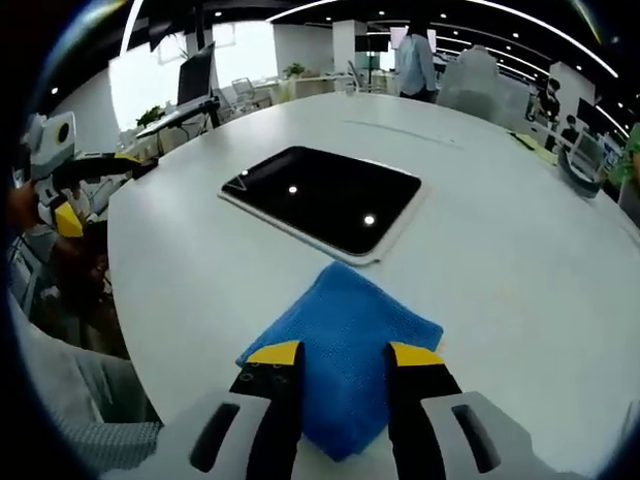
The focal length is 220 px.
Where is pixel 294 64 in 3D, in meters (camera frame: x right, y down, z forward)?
(-0.564, -3.438, 3.220)

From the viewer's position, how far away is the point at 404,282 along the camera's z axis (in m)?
0.157

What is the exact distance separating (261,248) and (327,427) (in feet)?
0.518

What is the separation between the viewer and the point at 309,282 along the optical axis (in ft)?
0.550

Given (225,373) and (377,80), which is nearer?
(225,373)

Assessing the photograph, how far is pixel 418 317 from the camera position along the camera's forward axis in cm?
12.3

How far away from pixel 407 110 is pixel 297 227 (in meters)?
0.653

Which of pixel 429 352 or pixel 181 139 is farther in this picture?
pixel 181 139

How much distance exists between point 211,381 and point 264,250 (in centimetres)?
12.3

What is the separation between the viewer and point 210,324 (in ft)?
0.478

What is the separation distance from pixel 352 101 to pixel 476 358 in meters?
0.883

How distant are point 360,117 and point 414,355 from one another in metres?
0.585

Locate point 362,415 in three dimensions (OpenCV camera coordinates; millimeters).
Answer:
(22, 97, 90)

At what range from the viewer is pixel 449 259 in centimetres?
16.7

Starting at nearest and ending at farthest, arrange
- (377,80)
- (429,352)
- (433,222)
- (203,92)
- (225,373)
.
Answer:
1. (429,352)
2. (225,373)
3. (433,222)
4. (203,92)
5. (377,80)

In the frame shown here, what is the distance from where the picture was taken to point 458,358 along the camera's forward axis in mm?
108

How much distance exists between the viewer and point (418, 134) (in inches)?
15.85

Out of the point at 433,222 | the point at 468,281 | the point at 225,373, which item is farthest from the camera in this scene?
the point at 433,222

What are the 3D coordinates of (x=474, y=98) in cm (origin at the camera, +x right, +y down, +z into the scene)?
(71.9, -69.2, 67.7)

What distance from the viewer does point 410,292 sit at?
0.494ft

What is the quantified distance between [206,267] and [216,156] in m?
0.326

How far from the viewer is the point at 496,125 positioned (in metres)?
0.585

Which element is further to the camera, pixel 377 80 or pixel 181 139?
pixel 377 80
